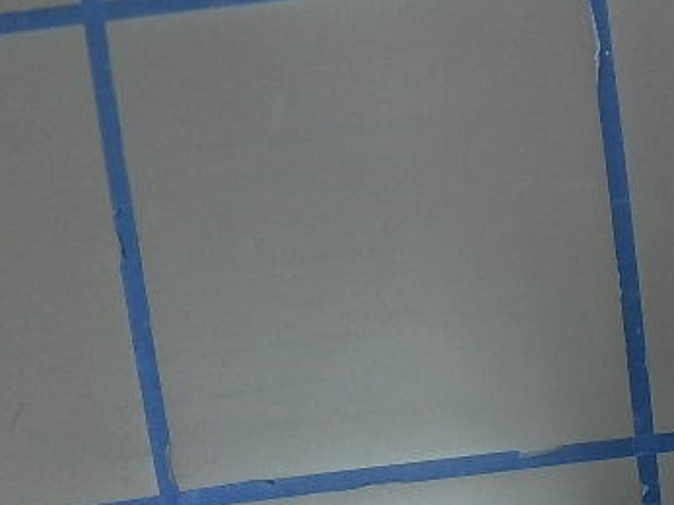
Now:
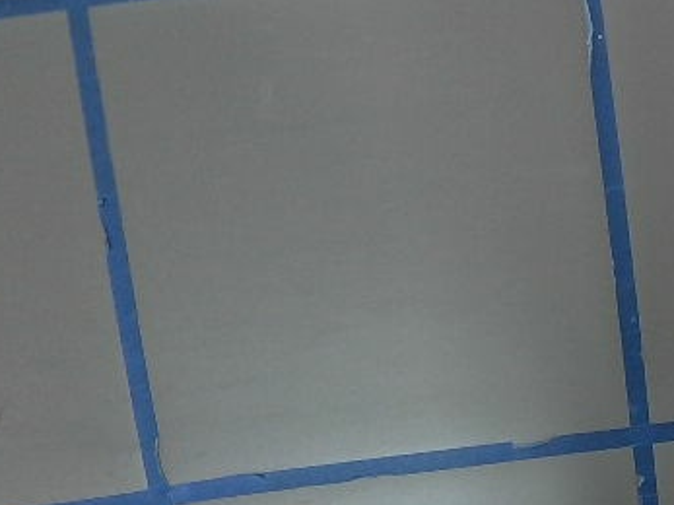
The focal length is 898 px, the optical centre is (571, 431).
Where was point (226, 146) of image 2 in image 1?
[239, 158]
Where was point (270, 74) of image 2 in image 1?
[284, 88]
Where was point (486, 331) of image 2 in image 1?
[493, 341]
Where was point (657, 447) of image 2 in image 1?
[661, 457]
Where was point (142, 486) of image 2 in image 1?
[154, 492]
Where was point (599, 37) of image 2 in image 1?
[606, 54]
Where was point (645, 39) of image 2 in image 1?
[652, 56]
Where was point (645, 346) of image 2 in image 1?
[650, 357]
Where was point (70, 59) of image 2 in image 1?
[88, 72]
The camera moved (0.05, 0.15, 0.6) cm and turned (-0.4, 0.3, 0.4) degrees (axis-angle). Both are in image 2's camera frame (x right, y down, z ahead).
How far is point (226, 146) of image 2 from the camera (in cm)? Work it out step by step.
In image 1: (239, 158)
Lens distortion: small
Corrected for the turn = (239, 158) rotated by (0.4, -0.3, -0.4) degrees = (231, 153)
Disparity in y = 153 - 146 = 7 px, too small to triangulate
Estimated depth ~ 43.2 cm
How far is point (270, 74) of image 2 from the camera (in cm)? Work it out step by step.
In image 1: (284, 88)
Lens distortion: small
Corrected for the turn = (284, 88) rotated by (0.4, -0.3, -0.4) degrees = (276, 82)
Disparity in y = 82 - 74 = 8 px, too small to triangulate
Estimated depth ~ 42.9 cm
